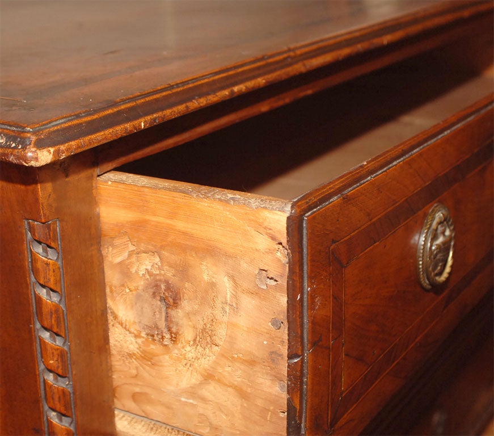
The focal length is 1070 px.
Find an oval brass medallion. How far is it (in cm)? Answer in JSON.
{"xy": [435, 247], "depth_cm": 87.9}
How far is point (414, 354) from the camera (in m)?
0.911
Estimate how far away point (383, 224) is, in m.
0.793
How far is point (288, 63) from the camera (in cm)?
84.1
